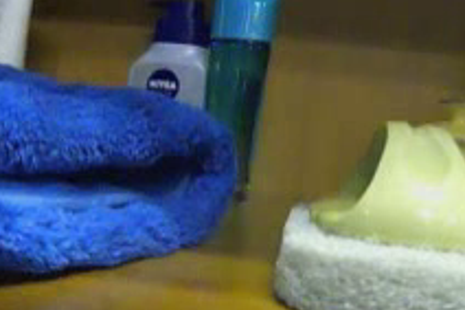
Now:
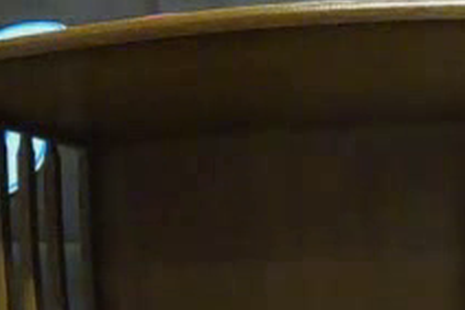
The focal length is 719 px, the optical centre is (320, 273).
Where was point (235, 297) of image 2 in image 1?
out of view
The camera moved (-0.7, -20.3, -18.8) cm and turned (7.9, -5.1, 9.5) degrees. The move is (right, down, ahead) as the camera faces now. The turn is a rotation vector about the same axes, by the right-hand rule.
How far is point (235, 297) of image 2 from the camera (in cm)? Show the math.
Match in image 1: out of view, so can't triangulate
Estimated depth ≈ 67.7 cm
